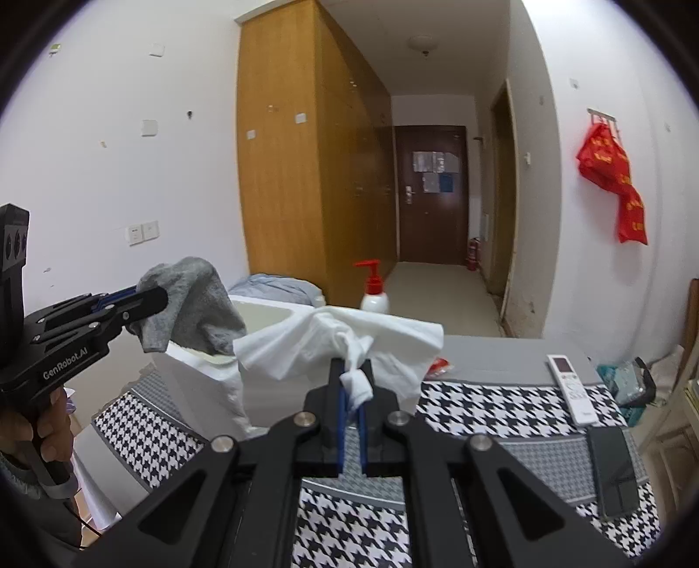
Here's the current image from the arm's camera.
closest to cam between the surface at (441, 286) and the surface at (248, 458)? The surface at (248, 458)
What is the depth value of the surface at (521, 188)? 59.5 in
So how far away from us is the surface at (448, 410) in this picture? 14.3 in
